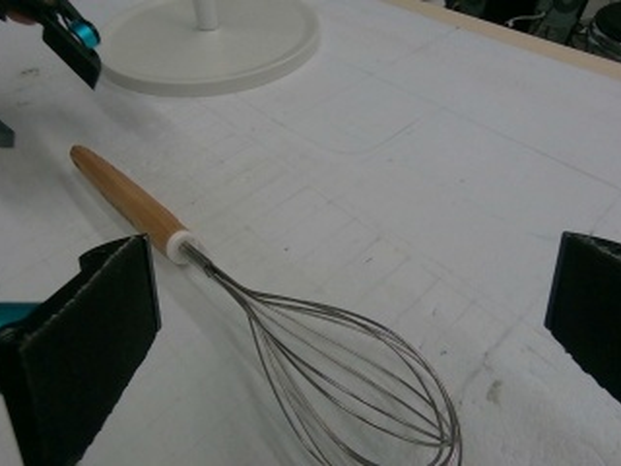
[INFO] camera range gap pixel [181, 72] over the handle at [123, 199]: 10.9 cm
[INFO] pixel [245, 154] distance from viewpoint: 28.2 cm
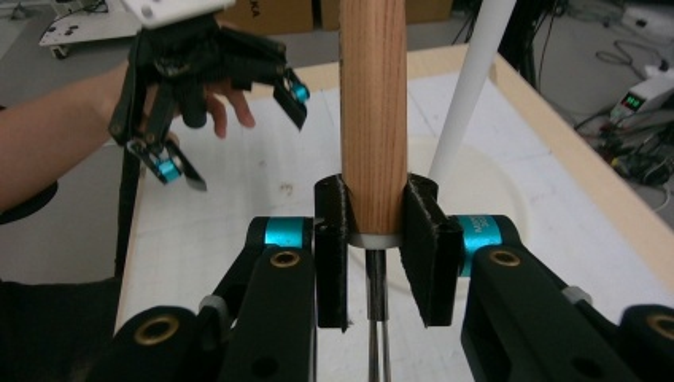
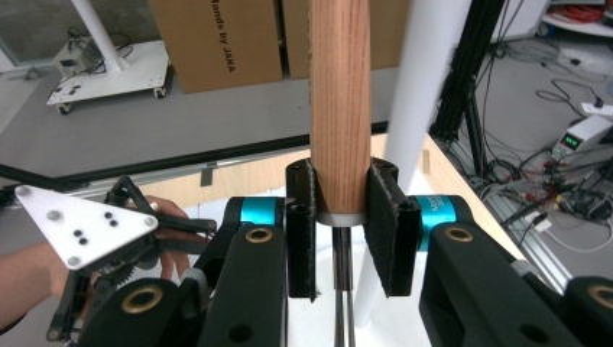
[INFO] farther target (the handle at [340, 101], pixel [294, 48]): pixel [294, 48]
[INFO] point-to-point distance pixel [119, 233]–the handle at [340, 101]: 22.3 cm
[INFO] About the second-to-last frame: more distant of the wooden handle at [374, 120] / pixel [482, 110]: pixel [482, 110]
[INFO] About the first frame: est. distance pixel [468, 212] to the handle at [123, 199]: 19.3 cm
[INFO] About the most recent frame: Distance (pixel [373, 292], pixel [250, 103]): 169.0 cm
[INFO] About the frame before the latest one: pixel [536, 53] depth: 185.5 cm
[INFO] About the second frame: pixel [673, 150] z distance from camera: 131.7 cm
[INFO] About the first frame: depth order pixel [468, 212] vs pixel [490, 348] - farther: pixel [468, 212]
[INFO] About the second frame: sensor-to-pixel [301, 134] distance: 46.1 cm
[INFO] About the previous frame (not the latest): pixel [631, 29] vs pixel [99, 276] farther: pixel [631, 29]
